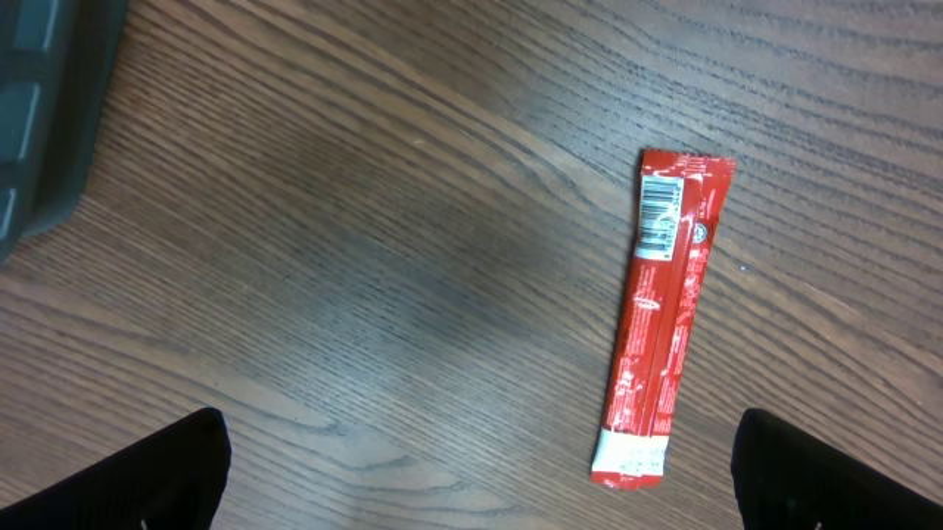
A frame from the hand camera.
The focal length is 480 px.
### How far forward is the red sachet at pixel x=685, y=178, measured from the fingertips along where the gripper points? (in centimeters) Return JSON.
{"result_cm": 11.3}

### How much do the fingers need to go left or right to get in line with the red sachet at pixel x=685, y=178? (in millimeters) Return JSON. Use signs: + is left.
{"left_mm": -84}

